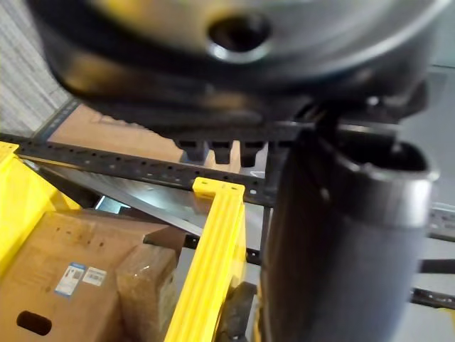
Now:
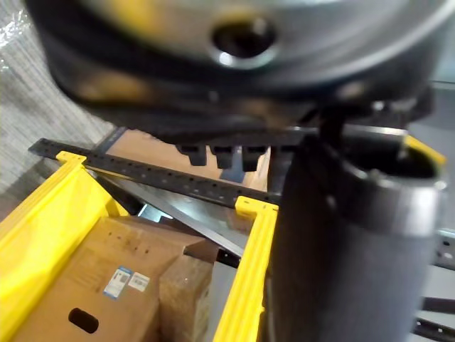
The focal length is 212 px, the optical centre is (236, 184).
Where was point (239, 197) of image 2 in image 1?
[197, 178]
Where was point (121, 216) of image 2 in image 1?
[72, 210]
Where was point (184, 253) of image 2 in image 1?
[144, 242]
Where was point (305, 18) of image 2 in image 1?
moved
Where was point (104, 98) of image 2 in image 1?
on the gripper
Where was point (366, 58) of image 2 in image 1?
moved
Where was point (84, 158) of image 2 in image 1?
[17, 146]
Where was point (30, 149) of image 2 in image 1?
out of view
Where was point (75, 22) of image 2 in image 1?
on the gripper
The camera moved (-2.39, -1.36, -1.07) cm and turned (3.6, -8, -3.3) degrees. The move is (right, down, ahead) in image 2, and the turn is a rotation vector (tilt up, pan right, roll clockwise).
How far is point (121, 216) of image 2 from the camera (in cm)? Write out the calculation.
Match in image 1: (72, 210)
Lens distortion: small
Without the rotation = (72, 210) rotated by (-3.6, 8, 3.3) degrees = (112, 213)
Parallax in x = 112 - 121 = -9 px, too small to triangulate
Depth by eye: about 64.0 cm
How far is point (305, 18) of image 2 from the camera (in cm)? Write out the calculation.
Match in image 1: it moved, so can't triangulate
Depth by eye: about 3.8 cm
